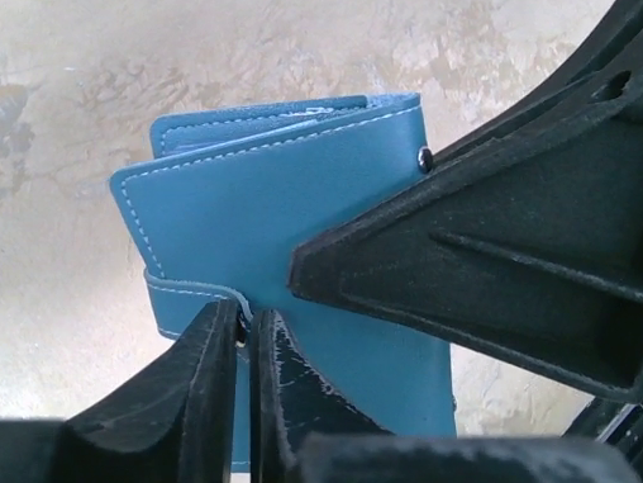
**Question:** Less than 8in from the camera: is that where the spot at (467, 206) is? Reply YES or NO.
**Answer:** YES

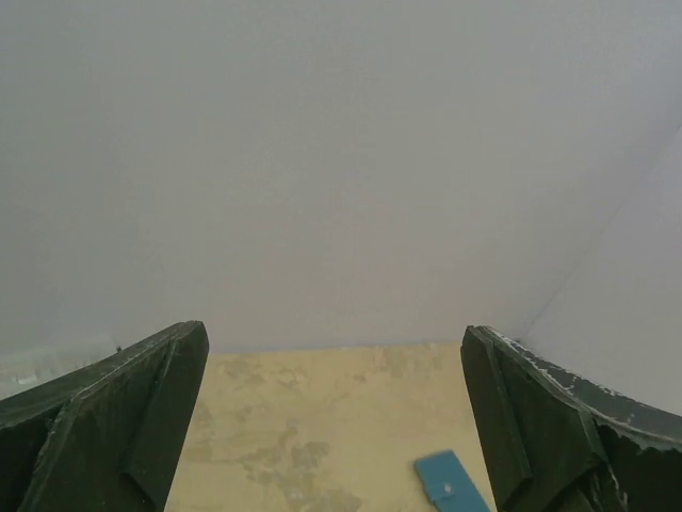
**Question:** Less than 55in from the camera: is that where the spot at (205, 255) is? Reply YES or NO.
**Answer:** YES

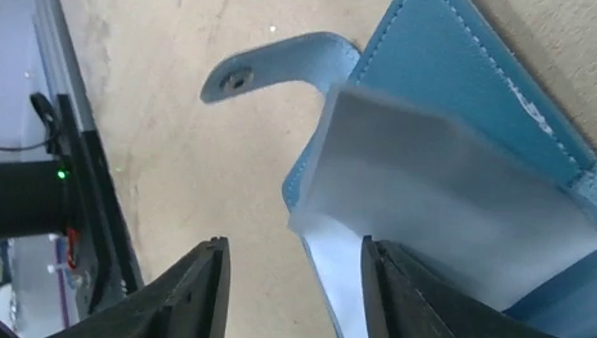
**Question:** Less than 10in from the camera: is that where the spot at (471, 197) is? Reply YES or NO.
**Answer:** YES

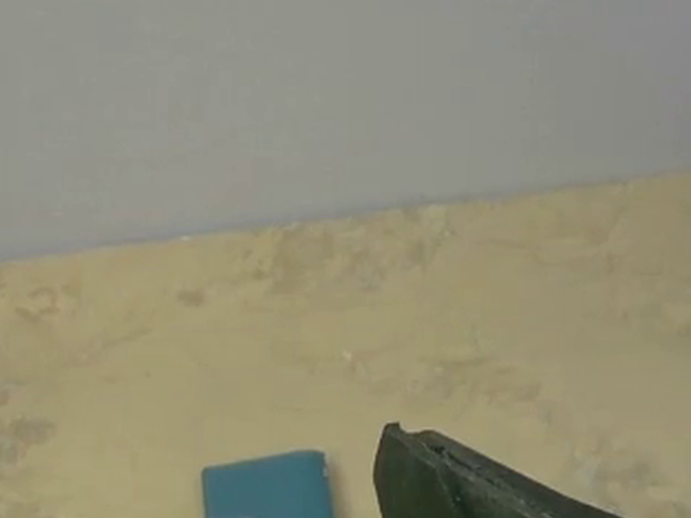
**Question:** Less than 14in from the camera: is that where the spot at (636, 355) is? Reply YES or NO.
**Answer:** NO

